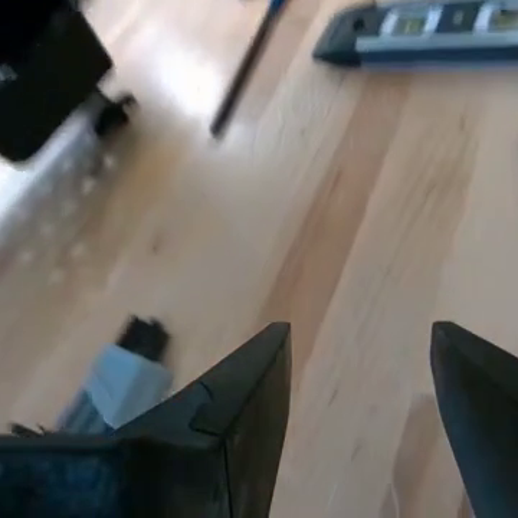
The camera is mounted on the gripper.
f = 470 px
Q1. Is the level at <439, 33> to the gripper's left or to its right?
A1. Right

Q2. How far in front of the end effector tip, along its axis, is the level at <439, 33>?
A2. 0.17 metres

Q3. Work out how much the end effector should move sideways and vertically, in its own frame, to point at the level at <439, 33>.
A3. Right: 0.05 metres, up: 0.09 metres

